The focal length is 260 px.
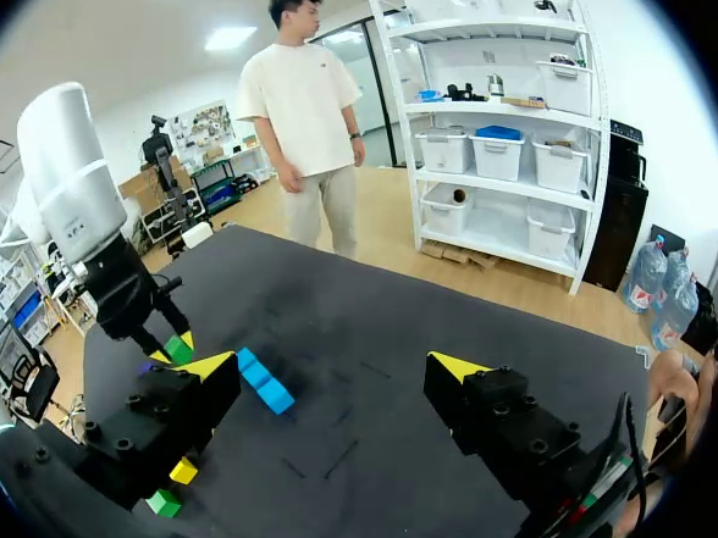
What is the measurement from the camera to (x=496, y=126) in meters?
1.233

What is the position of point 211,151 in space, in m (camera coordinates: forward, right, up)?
(3.407, -2.373, 1.929)

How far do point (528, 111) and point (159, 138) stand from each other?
10.560 feet

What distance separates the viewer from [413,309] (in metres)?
0.386

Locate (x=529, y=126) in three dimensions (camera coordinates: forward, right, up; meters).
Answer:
(1.116, 1.035, 0.840)

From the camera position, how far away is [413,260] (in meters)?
1.632

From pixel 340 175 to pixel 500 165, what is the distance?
806 millimetres

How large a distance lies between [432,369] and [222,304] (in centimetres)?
49.4

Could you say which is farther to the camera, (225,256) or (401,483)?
(225,256)

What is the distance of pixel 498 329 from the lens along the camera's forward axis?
319mm

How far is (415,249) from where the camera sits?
5.642ft

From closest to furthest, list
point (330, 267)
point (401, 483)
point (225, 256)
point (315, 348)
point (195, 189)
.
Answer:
point (401, 483), point (315, 348), point (330, 267), point (225, 256), point (195, 189)

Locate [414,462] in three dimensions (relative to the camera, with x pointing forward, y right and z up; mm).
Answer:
(207, 61, -200)

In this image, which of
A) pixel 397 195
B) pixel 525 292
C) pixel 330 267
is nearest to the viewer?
pixel 330 267

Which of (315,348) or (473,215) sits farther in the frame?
(473,215)

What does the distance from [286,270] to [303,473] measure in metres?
0.407

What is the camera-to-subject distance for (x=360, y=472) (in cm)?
20.7

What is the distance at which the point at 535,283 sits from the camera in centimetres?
121.9

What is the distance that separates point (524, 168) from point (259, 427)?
1573mm

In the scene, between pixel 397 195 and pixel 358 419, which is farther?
pixel 397 195

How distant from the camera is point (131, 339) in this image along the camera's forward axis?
42.2 cm

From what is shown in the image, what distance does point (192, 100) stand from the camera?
9.196ft

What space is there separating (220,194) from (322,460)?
13.026ft
